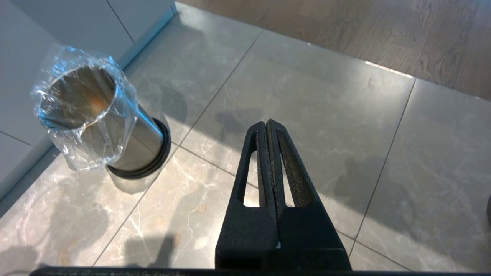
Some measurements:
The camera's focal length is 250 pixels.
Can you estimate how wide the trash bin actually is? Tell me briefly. About 8.2 in across.
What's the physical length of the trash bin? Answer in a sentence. I'd put the trash bin at 14.7 in.
